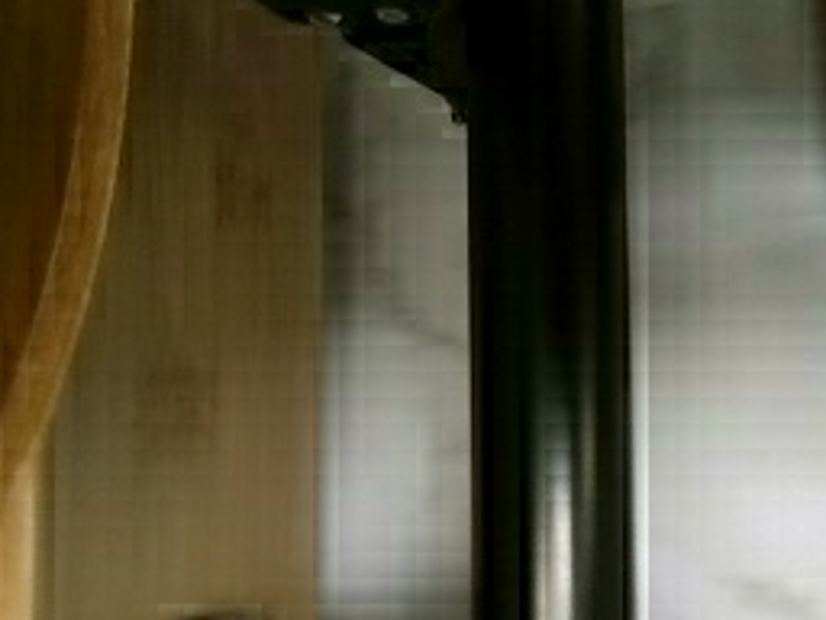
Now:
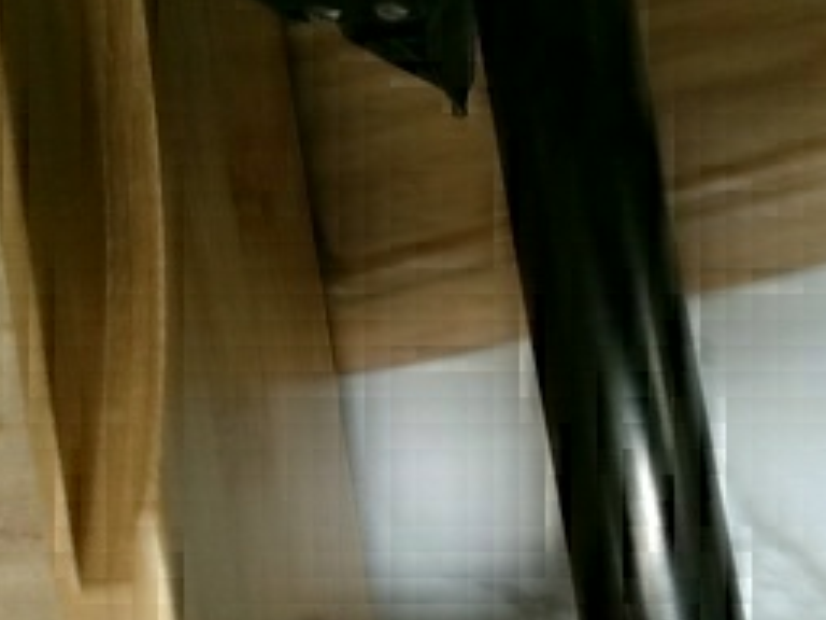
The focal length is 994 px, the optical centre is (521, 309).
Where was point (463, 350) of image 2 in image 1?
out of view
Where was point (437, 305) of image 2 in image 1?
out of view
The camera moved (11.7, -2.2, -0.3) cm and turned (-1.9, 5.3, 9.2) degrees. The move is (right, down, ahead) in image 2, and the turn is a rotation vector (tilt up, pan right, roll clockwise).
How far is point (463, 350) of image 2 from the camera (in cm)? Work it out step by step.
Same point in image 1: out of view, so can't triangulate
Estimated depth ≈ 21.0 cm
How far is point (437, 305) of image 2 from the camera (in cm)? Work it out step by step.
Same point in image 1: out of view, so can't triangulate
Estimated depth ≈ 20.3 cm
